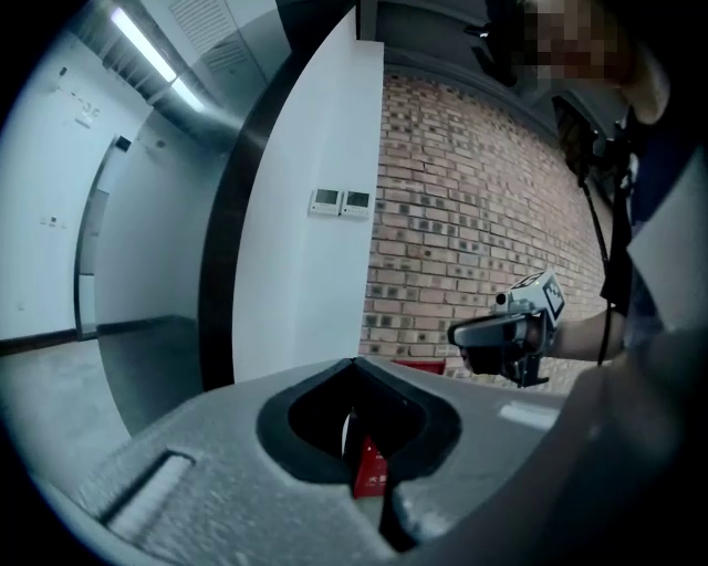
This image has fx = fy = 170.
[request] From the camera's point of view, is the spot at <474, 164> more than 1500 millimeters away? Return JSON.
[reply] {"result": false}
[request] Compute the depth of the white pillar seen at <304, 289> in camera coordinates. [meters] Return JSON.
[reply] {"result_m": 0.487}
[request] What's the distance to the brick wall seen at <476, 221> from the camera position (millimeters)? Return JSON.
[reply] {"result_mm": 680}
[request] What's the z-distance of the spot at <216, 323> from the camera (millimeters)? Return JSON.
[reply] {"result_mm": 144}
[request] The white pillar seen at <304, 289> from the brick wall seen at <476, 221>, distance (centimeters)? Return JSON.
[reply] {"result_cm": 82.4}
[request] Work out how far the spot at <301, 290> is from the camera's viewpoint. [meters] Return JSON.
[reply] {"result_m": 0.486}
